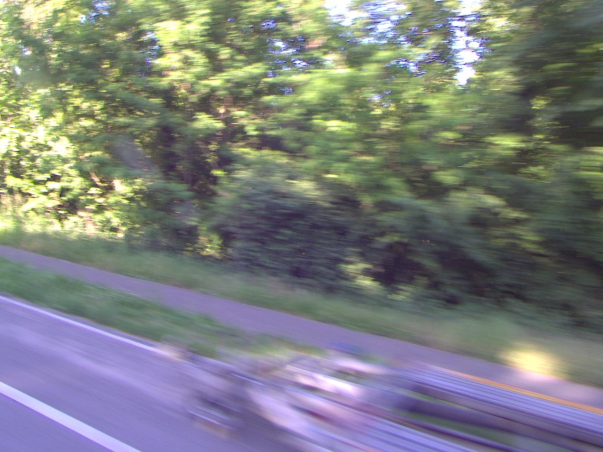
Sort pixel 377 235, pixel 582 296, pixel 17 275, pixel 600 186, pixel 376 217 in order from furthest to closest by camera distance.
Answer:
pixel 376 217 > pixel 377 235 > pixel 582 296 > pixel 600 186 > pixel 17 275

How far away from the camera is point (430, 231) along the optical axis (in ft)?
33.1

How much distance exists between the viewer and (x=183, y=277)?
10.3 metres

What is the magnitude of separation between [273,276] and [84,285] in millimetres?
4096

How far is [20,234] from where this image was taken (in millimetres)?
12799

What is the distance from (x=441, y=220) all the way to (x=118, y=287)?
691cm

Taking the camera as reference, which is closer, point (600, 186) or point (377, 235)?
point (600, 186)

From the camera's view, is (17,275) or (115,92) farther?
(115,92)

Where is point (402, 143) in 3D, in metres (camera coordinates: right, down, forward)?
(2.12, -1.70, 10.37)

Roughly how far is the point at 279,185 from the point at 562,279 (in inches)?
243

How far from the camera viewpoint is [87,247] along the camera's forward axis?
473 inches

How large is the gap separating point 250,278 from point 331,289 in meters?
1.81

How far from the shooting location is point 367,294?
9.88m

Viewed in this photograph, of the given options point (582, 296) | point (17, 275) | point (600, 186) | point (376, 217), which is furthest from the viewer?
point (376, 217)

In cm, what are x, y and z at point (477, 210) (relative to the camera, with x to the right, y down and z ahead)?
(373, -33, 1061)

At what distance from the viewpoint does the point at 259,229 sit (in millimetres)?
10469

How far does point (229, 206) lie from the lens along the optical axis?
35.9ft

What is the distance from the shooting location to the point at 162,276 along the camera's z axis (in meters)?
10.3

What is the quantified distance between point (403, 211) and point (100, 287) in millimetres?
6321

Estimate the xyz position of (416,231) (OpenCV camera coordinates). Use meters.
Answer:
(2.30, 0.10, 9.86)

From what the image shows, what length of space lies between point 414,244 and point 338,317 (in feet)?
13.1

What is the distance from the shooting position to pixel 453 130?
972cm

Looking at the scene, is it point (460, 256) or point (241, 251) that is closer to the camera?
point (241, 251)
